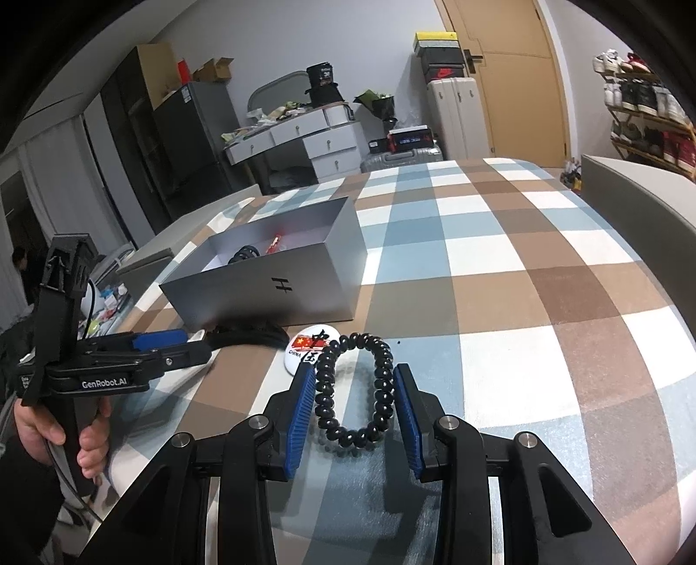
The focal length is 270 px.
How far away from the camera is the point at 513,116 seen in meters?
1.45

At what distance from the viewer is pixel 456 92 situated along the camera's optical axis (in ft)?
3.66

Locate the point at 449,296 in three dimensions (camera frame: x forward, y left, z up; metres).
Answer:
(0.187, -0.069, 0.004)

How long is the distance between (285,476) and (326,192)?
1.775 feet

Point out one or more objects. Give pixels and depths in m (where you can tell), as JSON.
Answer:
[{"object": "black bead bracelet", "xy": [355, 391]}, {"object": "silver box", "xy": [279, 283], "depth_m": 0.183}, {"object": "black headband", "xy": [248, 333], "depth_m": 0.203}, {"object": "printed badge", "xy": [311, 346], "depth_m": 0.176}]

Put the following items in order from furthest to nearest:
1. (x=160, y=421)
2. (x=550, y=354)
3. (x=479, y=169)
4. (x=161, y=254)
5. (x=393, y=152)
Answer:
(x=393, y=152) → (x=161, y=254) → (x=479, y=169) → (x=160, y=421) → (x=550, y=354)

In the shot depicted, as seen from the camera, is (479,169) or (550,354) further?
(479,169)

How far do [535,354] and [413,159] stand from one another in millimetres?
1417

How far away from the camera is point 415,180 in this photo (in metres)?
0.44

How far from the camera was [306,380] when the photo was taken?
0.347 feet

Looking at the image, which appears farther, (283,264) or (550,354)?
(283,264)

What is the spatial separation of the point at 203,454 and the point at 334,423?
6.1 cm

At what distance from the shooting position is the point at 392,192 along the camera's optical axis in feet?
1.34

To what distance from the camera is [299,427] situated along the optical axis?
3.38 inches

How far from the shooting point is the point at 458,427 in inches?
2.86

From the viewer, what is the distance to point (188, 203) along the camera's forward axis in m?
1.92

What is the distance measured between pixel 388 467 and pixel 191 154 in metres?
2.35

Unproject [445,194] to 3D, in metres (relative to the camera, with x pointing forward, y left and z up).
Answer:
(0.350, -0.130, 0.154)
